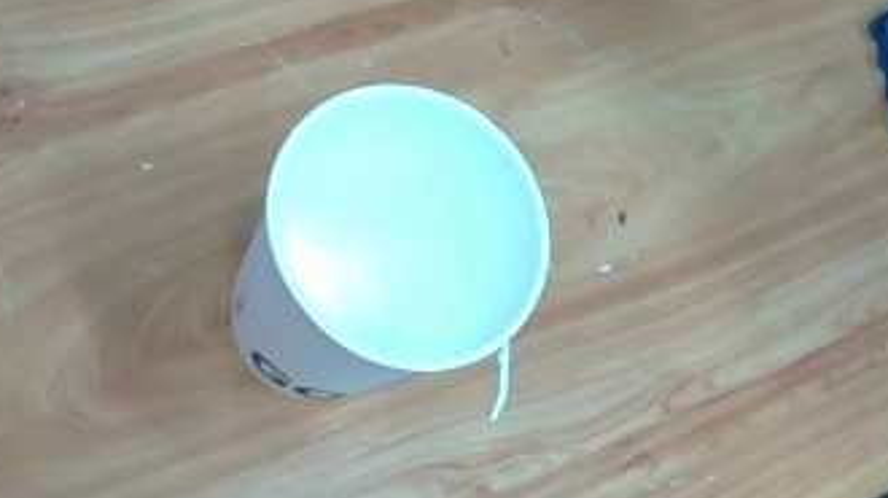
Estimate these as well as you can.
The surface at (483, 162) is 10.9 cm above the tabletop.
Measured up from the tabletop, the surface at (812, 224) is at 0.0 cm.
